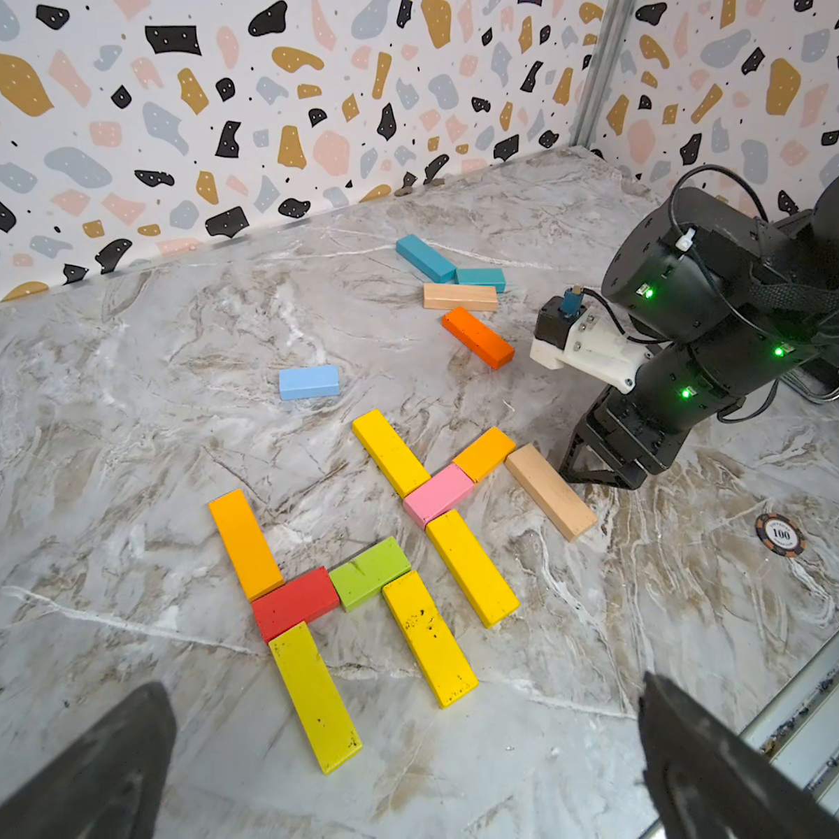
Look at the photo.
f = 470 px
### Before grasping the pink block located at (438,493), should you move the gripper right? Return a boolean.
True

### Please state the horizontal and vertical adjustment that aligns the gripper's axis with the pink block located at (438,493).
Right by 30 millimeters, down by 139 millimeters

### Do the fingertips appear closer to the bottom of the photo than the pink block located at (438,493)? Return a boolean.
True

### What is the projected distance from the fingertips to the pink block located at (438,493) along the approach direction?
283 millimeters

